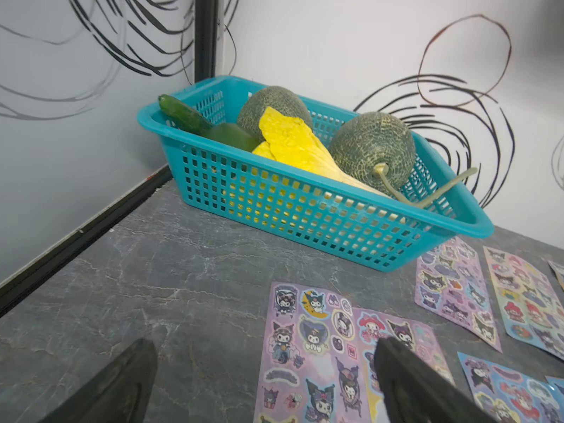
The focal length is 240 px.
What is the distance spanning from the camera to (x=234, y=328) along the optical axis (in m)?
0.201

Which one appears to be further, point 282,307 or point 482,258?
point 482,258

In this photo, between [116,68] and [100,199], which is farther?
[100,199]

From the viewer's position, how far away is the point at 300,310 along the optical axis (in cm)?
22.7

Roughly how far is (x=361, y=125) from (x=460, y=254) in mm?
231

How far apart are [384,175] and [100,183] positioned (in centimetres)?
37.1

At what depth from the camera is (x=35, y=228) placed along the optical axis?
0.229 metres

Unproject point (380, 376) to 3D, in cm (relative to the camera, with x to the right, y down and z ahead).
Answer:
(3.9, 6.2, 9.8)

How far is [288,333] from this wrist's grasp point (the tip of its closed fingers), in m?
0.125

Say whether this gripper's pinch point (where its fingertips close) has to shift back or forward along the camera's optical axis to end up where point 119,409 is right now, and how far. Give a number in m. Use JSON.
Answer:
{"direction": "back", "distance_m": 0.023}

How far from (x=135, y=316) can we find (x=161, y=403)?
66 mm

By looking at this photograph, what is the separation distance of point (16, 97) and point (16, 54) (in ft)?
0.106

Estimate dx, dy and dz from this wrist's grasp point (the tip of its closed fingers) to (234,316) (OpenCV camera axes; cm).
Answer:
(-3.6, 3.7, 11.4)

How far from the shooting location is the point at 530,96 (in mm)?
404

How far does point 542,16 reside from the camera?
1.174ft

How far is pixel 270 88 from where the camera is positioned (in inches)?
13.00

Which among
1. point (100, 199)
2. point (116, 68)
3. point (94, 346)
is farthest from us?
point (100, 199)

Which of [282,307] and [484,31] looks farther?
[484,31]

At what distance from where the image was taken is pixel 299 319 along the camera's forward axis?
22.1cm

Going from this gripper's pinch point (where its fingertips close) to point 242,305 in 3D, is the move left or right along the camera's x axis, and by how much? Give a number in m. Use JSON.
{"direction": "left", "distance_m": 0.031}

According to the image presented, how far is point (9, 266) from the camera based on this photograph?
21.4cm

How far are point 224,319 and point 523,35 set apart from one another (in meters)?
0.539

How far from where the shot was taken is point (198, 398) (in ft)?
0.522

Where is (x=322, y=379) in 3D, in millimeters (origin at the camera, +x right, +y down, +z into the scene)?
(31, 124, 188)

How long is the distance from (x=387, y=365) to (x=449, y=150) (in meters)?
0.484

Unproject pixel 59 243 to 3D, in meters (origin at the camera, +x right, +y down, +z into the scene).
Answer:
(-0.259, 0.035, 0.254)

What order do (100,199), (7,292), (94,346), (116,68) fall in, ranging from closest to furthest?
1. (94,346)
2. (7,292)
3. (116,68)
4. (100,199)
